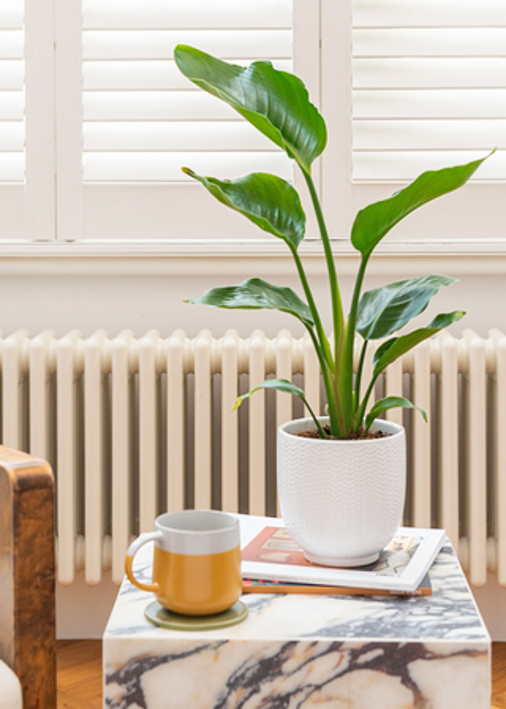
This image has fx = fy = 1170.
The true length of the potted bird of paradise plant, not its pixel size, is 52 centimetres.
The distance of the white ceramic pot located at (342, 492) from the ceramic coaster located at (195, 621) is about 20 centimetres.
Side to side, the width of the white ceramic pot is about 13 centimetres.
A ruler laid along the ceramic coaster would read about 10 centimetres.
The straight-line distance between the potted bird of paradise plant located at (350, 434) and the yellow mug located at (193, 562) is 24 centimetres.
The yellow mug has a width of 10 centimetres.
